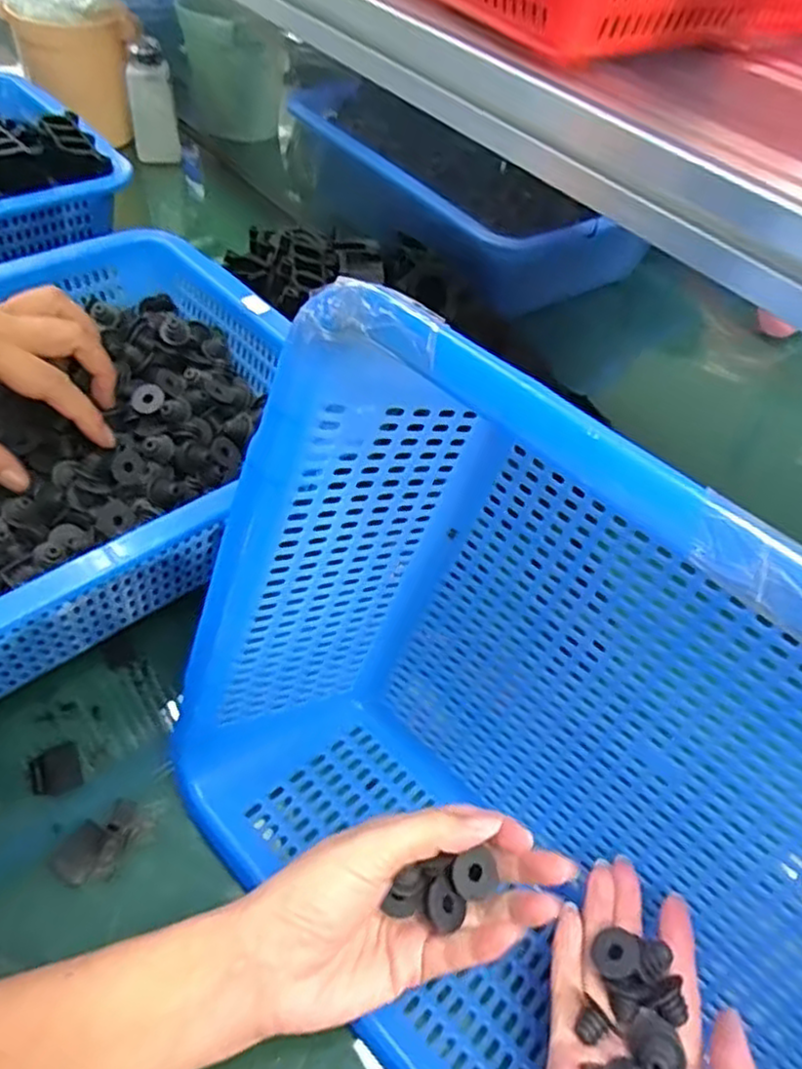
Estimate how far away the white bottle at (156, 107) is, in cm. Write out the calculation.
Edge pixels: (142, 34), (160, 165)
Actual size ≈ 16.4 cm
Size in the image = sqrt((160 - 142)^2 + (165 - 34)^2) = 132 px
Focal length ≈ 700 px
Distance = focal length * actual size / size in the image = 700 * 16.4 / 132 = 87.0 cm
